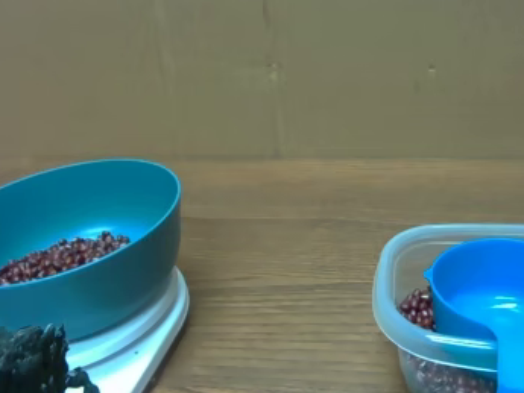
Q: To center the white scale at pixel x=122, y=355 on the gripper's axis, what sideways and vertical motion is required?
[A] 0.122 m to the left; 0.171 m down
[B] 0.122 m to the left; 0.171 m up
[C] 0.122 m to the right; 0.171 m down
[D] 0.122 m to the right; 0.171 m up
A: [A] 0.122 m to the left; 0.171 m down
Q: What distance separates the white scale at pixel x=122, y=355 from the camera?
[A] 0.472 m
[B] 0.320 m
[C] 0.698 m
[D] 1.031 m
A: [B] 0.320 m
